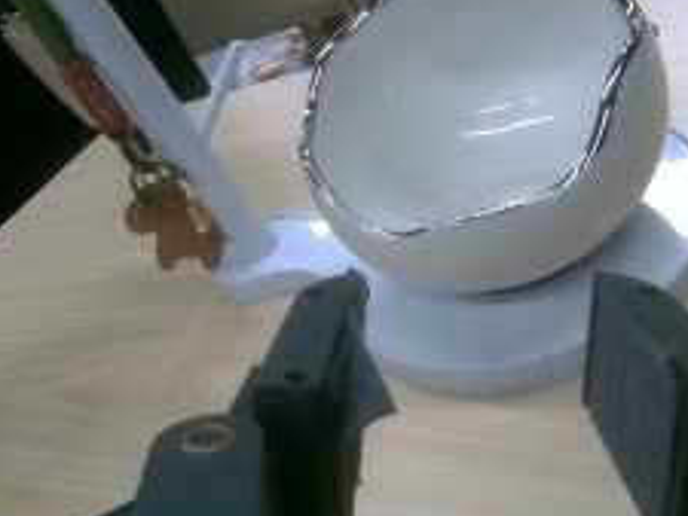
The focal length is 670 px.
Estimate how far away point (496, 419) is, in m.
0.234
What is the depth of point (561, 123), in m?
0.268
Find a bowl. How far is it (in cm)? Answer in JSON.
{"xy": [484, 135], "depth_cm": 28.5}
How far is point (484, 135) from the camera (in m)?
0.285
